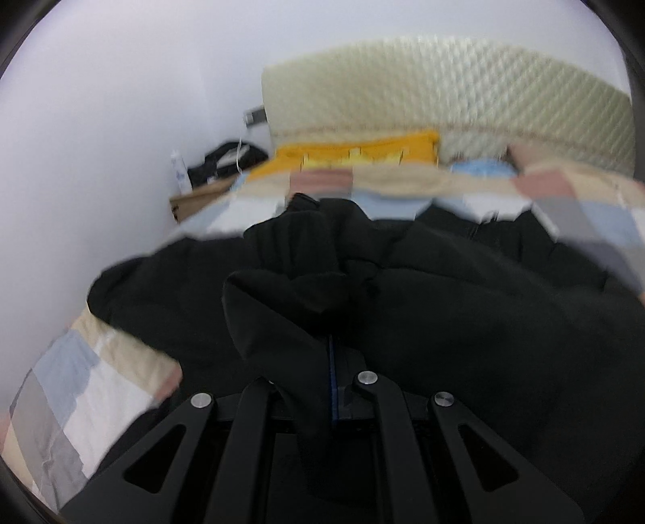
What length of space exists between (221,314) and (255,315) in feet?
0.617

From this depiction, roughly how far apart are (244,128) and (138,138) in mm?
563

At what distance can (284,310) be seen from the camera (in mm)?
103

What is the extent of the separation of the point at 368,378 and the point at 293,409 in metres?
0.028

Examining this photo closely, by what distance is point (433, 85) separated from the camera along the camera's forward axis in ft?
2.053

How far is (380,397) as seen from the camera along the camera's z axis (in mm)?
70

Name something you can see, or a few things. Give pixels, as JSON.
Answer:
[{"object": "black jacket", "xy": [463, 302]}]

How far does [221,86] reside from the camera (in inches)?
39.54

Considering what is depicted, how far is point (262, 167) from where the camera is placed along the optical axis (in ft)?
2.613

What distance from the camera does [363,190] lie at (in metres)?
0.562

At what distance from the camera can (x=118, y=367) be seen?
247mm

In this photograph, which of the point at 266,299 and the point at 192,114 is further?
the point at 192,114

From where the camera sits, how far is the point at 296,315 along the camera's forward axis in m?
0.104

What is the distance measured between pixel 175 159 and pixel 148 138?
221 mm

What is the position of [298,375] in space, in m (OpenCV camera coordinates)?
(-0.007, 0.037, 0.079)

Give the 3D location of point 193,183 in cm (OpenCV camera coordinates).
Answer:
(-58.7, -38.5, 101.1)

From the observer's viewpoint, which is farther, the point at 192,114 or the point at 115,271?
the point at 192,114

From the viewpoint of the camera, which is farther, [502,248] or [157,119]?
[157,119]
